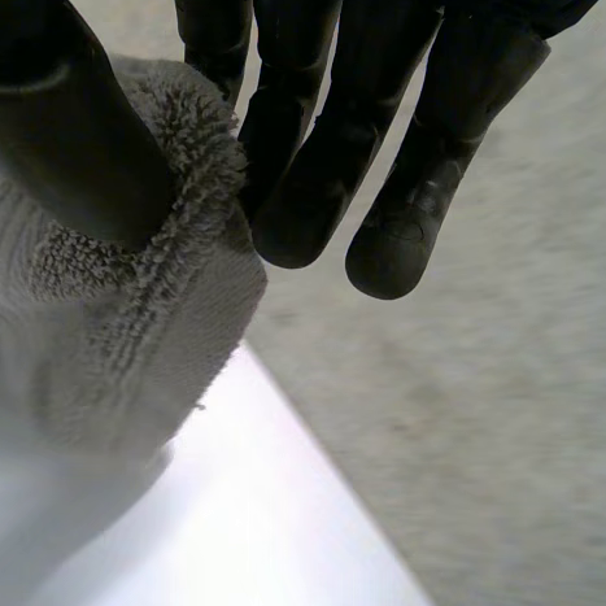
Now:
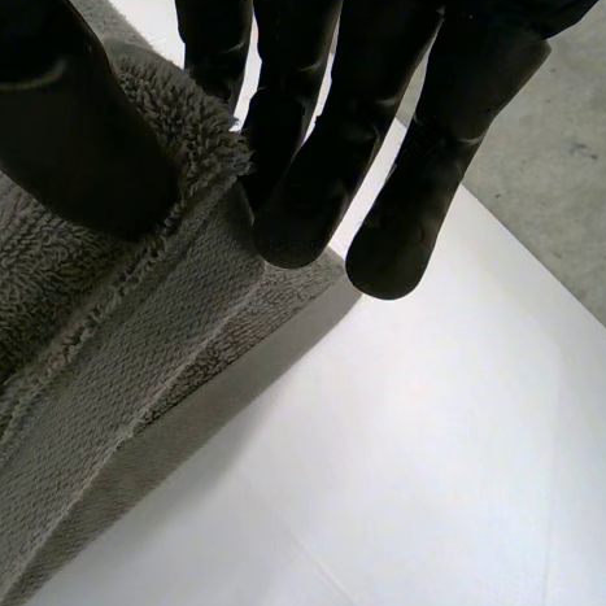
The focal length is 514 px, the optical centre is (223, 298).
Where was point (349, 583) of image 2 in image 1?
out of view
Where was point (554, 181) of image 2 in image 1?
[383, 450]
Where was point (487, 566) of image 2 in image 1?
out of view
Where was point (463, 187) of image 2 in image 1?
[313, 439]
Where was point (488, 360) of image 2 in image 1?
out of view
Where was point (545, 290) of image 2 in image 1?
[366, 553]
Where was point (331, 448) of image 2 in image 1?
out of view
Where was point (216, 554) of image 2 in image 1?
out of view
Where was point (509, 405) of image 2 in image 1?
out of view
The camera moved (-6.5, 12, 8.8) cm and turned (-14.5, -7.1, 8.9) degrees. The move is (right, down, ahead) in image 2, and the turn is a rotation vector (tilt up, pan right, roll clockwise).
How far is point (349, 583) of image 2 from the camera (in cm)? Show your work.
In image 1: out of view, so can't triangulate
Estimated depth ≈ 18.6 cm
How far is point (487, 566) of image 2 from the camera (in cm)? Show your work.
In image 1: out of view, so can't triangulate
Estimated depth ≈ 23.1 cm
